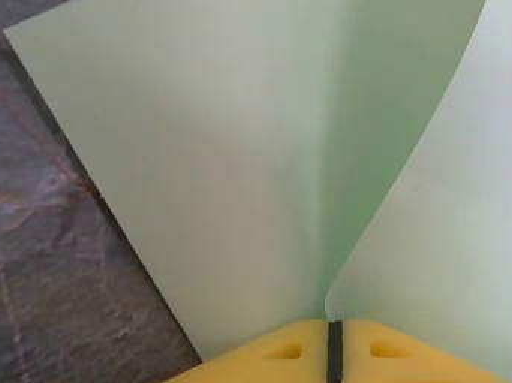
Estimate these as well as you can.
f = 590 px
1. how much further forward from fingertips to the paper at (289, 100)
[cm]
About 1 centimeter.
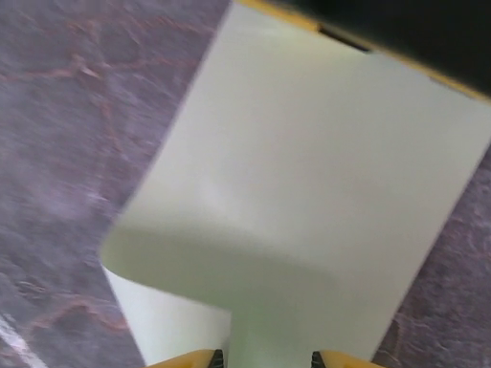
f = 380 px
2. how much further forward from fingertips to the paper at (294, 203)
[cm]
About 5 centimeters.
